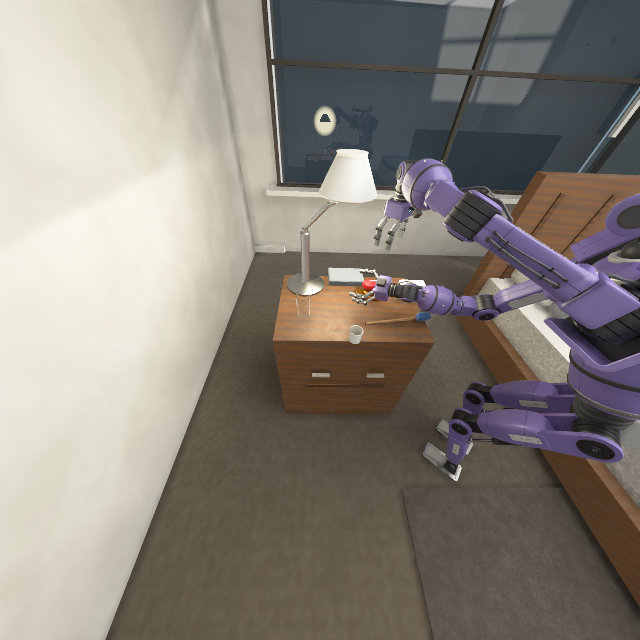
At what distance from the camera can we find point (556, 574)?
103.5 cm

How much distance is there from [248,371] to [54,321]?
3.803 feet

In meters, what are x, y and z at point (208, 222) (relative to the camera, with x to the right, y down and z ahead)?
(-0.836, -0.731, 1.682)

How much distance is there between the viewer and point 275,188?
2415 mm

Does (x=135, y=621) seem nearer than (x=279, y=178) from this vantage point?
Yes

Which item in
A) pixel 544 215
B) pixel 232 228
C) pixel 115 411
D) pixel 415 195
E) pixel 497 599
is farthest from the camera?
pixel 232 228

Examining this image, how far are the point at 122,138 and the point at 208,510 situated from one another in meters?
1.766

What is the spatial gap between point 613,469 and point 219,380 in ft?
7.429

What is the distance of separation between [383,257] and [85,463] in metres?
3.147

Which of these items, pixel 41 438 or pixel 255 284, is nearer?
pixel 41 438

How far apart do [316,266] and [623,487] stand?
273.8 cm

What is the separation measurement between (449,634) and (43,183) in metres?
2.154

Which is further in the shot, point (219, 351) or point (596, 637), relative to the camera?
point (219, 351)

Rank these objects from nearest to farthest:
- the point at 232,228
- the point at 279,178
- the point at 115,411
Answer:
the point at 115,411 < the point at 232,228 < the point at 279,178

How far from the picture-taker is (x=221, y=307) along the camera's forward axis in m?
1.947

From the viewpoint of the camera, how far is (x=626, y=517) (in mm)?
978

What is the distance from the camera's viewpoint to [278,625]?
92.0 cm

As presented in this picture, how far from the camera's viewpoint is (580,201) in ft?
4.741

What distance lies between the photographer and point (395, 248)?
3.081 m

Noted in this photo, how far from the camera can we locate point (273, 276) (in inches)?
104.70

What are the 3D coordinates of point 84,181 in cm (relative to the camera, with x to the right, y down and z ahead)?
(-81.1, -47.7, 77.2)

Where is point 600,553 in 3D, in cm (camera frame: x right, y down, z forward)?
(136.2, 113.3, 108.9)

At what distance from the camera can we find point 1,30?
563 millimetres
